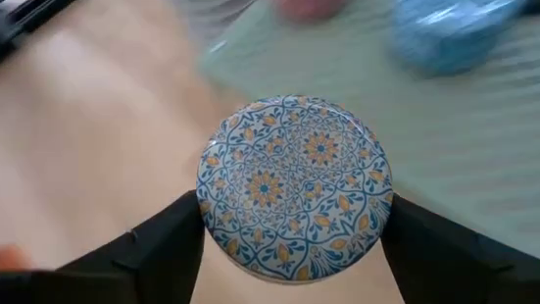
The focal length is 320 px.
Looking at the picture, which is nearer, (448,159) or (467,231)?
(467,231)

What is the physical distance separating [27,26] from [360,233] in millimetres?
739

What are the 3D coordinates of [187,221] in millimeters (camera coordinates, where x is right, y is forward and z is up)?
(-22, 85, -18)

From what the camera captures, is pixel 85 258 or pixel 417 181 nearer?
pixel 85 258

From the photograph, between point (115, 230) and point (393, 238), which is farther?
point (115, 230)

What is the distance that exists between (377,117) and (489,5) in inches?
3.09

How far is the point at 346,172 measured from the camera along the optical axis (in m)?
0.10

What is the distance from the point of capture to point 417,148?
0.594 feet

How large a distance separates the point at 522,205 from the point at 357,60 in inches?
5.00

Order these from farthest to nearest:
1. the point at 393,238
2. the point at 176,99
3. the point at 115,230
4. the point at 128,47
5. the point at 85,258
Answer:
the point at 128,47
the point at 176,99
the point at 115,230
the point at 393,238
the point at 85,258

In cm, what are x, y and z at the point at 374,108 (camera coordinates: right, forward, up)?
(6.5, 19.9, 2.7)

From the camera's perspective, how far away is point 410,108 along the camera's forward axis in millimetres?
194

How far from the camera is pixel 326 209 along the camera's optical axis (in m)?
0.10

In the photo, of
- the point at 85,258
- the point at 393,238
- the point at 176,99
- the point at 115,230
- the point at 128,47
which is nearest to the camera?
the point at 85,258

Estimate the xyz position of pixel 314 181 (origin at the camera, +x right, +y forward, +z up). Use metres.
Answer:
(0.014, 0.101, -0.009)

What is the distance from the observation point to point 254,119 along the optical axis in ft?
0.36

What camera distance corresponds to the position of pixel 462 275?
0.220ft

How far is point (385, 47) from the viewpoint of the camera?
0.721ft

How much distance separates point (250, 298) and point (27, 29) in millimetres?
648

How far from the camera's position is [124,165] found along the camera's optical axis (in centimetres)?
39.2

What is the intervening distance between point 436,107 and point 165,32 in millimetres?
442

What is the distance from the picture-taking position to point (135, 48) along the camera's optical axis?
50.0cm
